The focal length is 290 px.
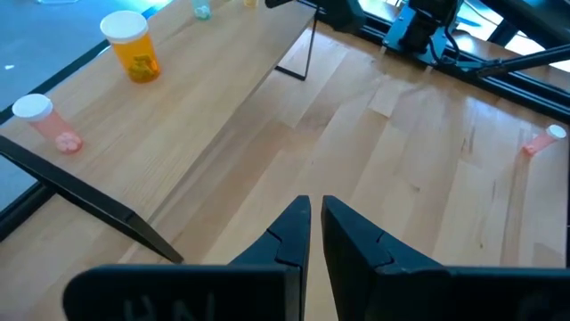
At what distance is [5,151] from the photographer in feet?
0.840

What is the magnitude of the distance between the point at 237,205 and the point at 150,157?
0.550 ft

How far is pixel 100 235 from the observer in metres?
0.396

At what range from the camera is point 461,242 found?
43.2 centimetres

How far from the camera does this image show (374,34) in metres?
0.647

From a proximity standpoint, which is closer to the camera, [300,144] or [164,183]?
[164,183]

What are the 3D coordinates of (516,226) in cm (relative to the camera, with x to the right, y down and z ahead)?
(36.2, 10.1, 45.1)

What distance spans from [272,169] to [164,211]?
174 millimetres

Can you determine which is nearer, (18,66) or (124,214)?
(124,214)

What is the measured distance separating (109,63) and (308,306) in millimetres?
396

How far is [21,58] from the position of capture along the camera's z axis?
5.027 feet

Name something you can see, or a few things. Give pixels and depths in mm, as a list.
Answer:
- pink bottle [49, 120]: 257 mm

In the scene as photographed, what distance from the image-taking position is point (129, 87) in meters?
0.341

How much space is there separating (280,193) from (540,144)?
46.5 cm

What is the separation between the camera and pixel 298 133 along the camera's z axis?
0.511m

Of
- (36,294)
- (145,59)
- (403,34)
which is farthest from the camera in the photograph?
(403,34)

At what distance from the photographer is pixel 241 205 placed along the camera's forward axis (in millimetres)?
435

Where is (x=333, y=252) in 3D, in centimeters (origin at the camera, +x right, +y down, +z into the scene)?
(1.4, 2.7, 8.6)
